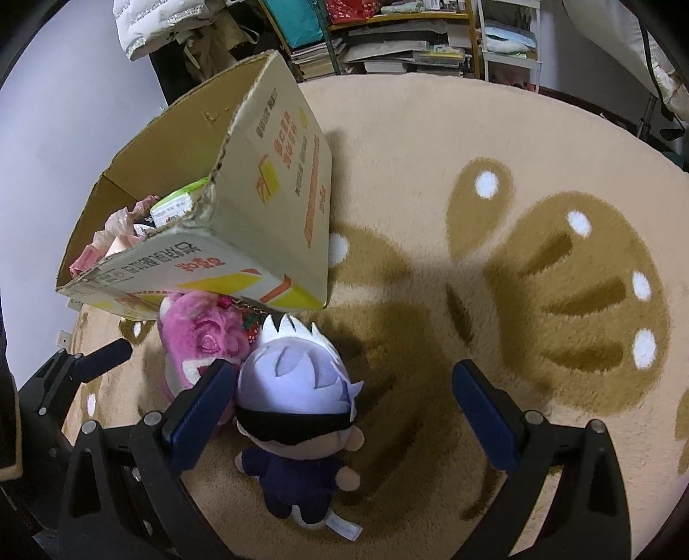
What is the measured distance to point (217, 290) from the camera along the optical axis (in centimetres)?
12.6

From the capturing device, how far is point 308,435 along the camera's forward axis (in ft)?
0.342

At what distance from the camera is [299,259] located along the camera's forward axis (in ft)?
0.432

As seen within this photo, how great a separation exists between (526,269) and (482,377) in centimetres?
8.7

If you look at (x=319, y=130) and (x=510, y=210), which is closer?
(x=510, y=210)

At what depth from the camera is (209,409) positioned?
0.266 feet

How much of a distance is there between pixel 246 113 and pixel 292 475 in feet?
0.552

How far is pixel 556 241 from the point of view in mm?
132

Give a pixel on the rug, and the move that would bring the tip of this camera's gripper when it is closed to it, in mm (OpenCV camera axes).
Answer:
(517,259), offset (106, -53, 9)

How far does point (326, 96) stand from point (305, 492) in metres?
0.404

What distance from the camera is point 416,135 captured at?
206 millimetres

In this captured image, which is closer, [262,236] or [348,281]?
[262,236]

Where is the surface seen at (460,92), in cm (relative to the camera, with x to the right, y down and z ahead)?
(13.4, -22.1, 22.2)

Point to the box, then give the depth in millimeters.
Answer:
(241, 207), 87 millimeters

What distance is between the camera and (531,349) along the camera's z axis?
11.8 centimetres

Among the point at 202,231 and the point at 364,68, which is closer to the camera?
the point at 202,231

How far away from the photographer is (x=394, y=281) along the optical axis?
0.159m

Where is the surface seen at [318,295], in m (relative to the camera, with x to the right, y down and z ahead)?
(-0.014, 0.005, 0.153)

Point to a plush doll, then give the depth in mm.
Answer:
(297, 414), 106 mm

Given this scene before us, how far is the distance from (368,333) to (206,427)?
101 mm
